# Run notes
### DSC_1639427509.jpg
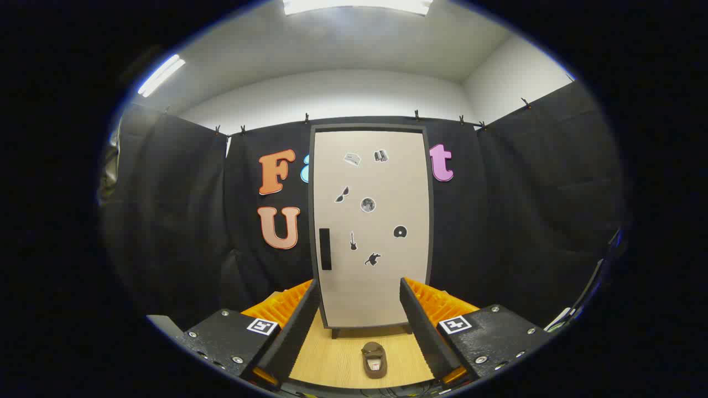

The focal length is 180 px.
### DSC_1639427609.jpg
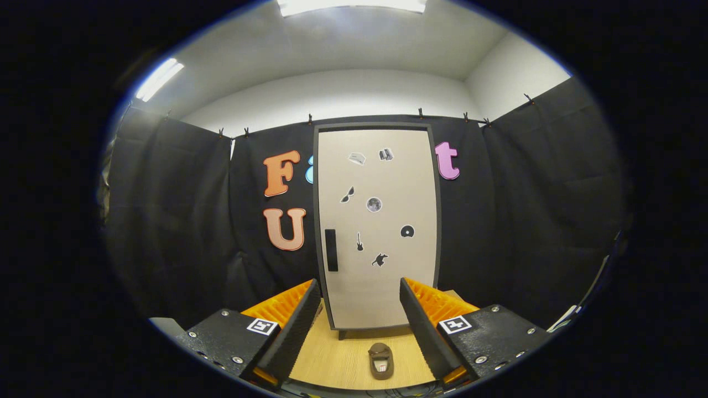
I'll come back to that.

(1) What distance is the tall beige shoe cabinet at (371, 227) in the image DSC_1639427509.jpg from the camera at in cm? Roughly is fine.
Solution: approx. 51 centimeters
